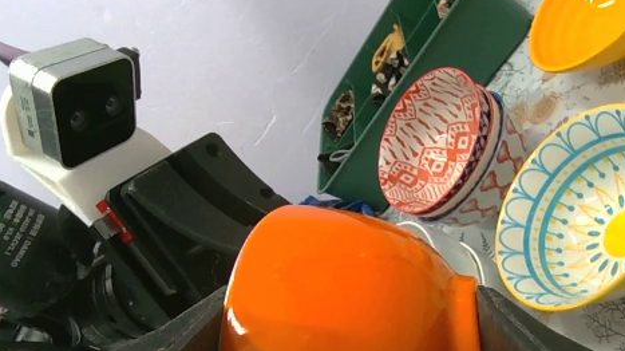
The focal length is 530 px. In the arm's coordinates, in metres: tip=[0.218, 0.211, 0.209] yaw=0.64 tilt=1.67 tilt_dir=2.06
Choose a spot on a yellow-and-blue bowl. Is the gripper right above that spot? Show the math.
Yellow-and-blue bowl: pixel (593, 213)
Going straight down, the gripper lands at: (358, 299)
Gap right in the picture ≈ -0.002 m
Gap up in the picture ≈ 0.162 m
Picture right, in the arm's axes = (cos(yaw), sin(yaw)) = (cos(0.64), sin(0.64)) = (0.802, 0.597)
Picture up, in the arm's axes = (-sin(yaw), cos(yaw)) = (-0.597, 0.802)
Move = gap right * picture right + gap up * picture up = -0.002 * (0.802, 0.597) + 0.162 * (-0.597, 0.802) = (-0.098, 0.129) m
Target = tip + move = (0.218, 0.211) + (-0.098, 0.129) = (0.120, 0.340) m
Length of the move = sqrt((-0.098)^2 + 0.129^2) = 0.162 m
Lined up (within 0.02 m)? 0.162 >= 0.02, so no
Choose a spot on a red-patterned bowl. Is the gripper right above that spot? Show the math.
Red-patterned bowl: pixel (432, 139)
Going straight down, the gripper lands at: (358, 299)
Gap right in the picture ≈ -0.074 m (measured parallel to the ground, though from here the point appears right of the landing spot)
Gap up in the picture ≈ 0.308 m
Picture right, in the arm's axes = (cos(yaw), sin(yaw)) = (cos(0.64), sin(0.64)) = (0.802, 0.597)
Picture up, in the arm's axes = (-sin(yaw), cos(yaw)) = (-0.597, 0.802)
Move = gap right * picture right + gap up * picture up = -0.074 * (0.802, 0.597) + 0.308 * (-0.597, 0.802) = (-0.243, 0.203) m
Target = tip + move = (0.218, 0.211) + (-0.243, 0.203) = (-0.025, 0.414) m
Length of the move = sqrt((-0.243)^2 + 0.203^2) = 0.317 m
Lined up (within 0.02 m)? 0.317 >= 0.02, so no
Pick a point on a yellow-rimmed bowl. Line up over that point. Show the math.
Yellow-rimmed bowl: pixel (608, 8)
Going straight down, the gripper lands at: (358, 299)
Gap right in the picture ≈ 0.087 m
Gap up in the picture ≈ 0.308 m
Picture right, in the arm's axes = (cos(yaw), sin(yaw)) = (cos(0.64), sin(0.64)) = (0.802, 0.597)
Picture up, in the arm's axes = (-sin(yaw), cos(yaw)) = (-0.597, 0.802)
Move = gap right * picture right + gap up * picture up = 0.087 * (0.802, 0.597) + 0.308 * (-0.597, 0.802) = (-0.114, 0.299) m
Target = tip + move = (0.218, 0.211) + (-0.114, 0.299) = (0.104, 0.510) m
Length of the move = sqrt((-0.114)^2 + 0.299^2) = 0.320 m
Lined up before moving (within 0.02 m)? 0.320 >= 0.02, so no
